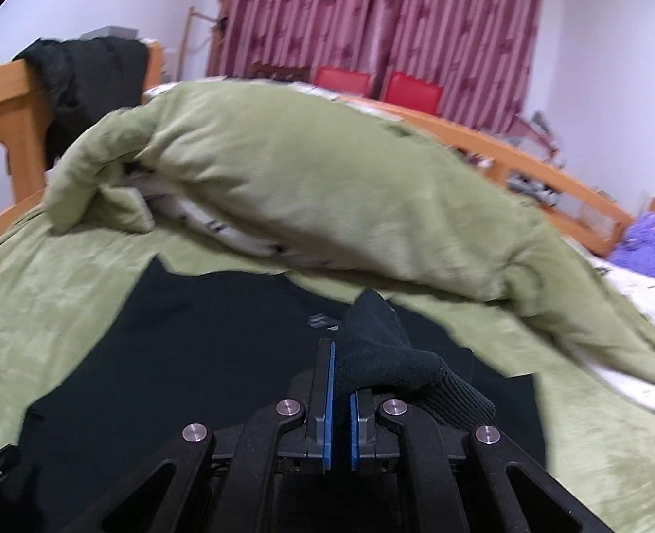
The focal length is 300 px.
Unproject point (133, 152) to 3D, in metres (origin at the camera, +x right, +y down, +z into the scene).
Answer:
(-0.338, -0.199, 0.416)

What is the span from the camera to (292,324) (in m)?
0.365

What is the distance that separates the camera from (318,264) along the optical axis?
1.554 feet

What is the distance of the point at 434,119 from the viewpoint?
0.721 metres

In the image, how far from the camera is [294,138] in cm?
38.9

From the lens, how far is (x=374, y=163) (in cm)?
41.0

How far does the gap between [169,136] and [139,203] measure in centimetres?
14.8

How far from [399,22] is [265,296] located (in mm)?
2091

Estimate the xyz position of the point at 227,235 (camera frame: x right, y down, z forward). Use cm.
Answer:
(-15.5, -4.8, 44.8)

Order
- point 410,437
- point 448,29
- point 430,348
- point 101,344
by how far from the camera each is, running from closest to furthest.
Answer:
1. point 410,437
2. point 101,344
3. point 430,348
4. point 448,29

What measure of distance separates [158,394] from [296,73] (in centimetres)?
206.0

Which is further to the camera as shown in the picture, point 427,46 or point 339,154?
point 427,46

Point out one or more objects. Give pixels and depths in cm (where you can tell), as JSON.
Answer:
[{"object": "rolled green duvet", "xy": [315, 184], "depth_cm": 39.1}, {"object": "purple plush", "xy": [651, 243]}, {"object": "ribbed sleeve cuff", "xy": [459, 400]}]

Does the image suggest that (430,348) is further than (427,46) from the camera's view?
No

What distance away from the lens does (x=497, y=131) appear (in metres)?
1.837

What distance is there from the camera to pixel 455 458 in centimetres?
6.0

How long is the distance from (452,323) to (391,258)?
137 mm

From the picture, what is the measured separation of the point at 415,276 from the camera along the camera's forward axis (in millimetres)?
437
